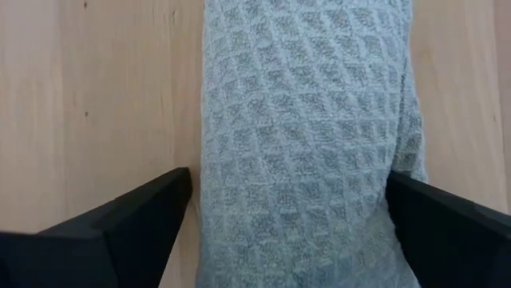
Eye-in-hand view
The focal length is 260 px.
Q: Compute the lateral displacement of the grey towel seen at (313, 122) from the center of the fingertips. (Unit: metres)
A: Right by 0.006m.
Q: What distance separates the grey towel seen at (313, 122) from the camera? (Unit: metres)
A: Around 0.075m.
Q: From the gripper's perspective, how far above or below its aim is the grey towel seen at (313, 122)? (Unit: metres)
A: Up by 0.035m.
